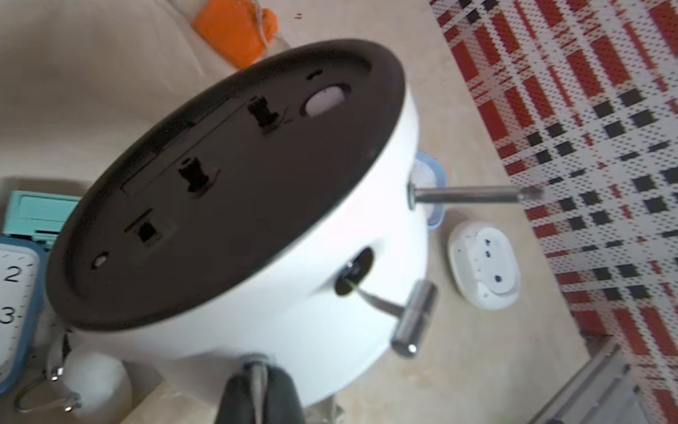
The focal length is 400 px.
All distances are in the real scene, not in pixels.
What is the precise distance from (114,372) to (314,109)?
195 mm

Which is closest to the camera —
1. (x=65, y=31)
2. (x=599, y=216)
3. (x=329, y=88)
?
(x=329, y=88)

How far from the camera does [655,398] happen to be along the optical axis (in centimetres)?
73.1

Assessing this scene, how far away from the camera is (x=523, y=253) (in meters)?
0.681

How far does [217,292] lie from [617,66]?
0.717m

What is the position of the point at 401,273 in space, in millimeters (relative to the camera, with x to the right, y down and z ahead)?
(14, 13, 101)

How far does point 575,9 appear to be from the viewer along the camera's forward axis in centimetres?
64.5

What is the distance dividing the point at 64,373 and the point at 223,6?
0.713 feet

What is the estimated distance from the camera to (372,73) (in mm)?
115

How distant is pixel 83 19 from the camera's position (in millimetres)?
197

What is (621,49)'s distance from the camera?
62.5 cm

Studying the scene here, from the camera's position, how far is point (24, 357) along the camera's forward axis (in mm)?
247

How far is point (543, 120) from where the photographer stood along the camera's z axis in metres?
0.719

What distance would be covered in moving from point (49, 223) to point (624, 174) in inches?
28.84

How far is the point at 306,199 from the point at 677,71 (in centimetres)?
68.4

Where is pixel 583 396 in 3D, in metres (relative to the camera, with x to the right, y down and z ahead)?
(0.324, 0.232, 0.662)

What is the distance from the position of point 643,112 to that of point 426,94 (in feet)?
0.904

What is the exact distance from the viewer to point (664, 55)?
59.9 cm

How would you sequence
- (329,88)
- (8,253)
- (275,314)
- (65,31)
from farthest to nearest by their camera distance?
(8,253), (65,31), (329,88), (275,314)

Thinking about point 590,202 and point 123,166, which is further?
point 590,202

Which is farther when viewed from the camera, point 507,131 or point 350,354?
point 507,131

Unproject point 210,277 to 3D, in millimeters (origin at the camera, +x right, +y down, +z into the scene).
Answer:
(-26, 12, 79)

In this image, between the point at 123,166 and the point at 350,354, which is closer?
the point at 350,354
